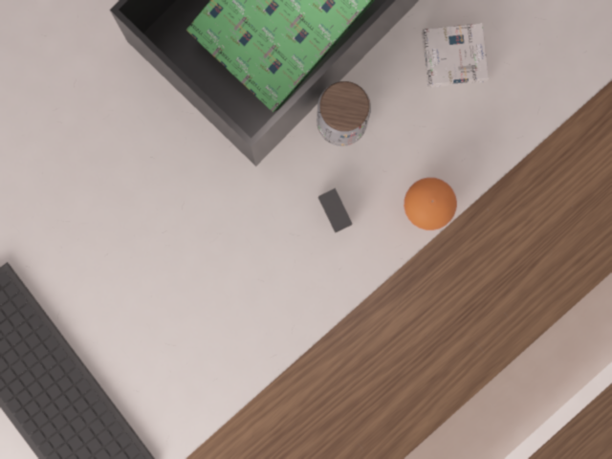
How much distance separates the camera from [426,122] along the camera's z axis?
234.0cm

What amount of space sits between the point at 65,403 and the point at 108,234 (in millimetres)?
246

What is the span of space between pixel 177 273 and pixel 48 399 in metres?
0.254

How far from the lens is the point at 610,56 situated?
2348 mm

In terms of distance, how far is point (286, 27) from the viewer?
223.3cm

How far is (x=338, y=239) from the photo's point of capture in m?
2.327

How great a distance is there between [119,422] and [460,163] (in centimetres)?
61.0

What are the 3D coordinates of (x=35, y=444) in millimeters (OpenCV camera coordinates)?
(-380, 302, 2287)

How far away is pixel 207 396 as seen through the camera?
230.9cm

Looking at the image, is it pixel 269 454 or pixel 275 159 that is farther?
pixel 269 454

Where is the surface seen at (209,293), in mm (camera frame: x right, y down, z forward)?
(-137, 91, 2321)

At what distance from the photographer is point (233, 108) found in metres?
2.338

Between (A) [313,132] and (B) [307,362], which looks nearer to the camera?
(A) [313,132]

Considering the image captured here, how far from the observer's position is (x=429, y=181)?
227.6 cm

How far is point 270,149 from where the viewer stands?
7.577 ft

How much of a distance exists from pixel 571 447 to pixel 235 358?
1002 millimetres
